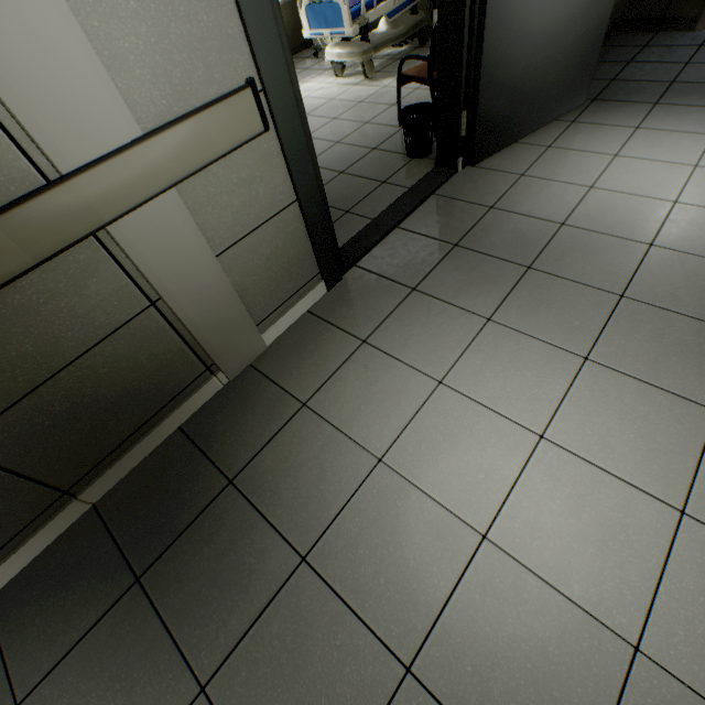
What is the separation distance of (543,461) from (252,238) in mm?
1674

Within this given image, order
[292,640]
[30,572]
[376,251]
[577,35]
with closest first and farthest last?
[292,640] < [30,572] < [376,251] < [577,35]

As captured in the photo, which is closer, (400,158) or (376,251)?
(376,251)

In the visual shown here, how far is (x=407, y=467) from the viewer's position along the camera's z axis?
155cm

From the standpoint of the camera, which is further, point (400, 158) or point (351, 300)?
point (400, 158)

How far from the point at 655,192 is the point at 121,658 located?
12.5 feet

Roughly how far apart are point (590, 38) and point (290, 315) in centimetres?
332

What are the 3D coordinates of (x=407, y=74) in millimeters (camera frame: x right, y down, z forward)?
(524, -2674, 3389)

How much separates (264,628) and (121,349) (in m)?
1.24

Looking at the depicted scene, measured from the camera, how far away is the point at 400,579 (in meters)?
1.30

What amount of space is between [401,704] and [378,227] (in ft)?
8.41

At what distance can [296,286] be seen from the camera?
214 centimetres

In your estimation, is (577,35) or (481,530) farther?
(577,35)

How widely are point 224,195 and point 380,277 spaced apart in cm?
111

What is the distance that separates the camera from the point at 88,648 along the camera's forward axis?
1344 mm

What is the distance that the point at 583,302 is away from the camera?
1.93 metres

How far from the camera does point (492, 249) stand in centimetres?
232

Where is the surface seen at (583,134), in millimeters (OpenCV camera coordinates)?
(1968, -1855, 3006)

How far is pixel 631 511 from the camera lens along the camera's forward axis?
1.31m

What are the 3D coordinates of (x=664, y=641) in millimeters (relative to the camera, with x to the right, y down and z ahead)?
(962, 891, 1086)

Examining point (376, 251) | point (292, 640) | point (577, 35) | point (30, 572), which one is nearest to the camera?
point (292, 640)

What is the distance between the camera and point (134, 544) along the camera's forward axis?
1552 millimetres

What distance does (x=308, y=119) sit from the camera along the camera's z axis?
14.4 ft
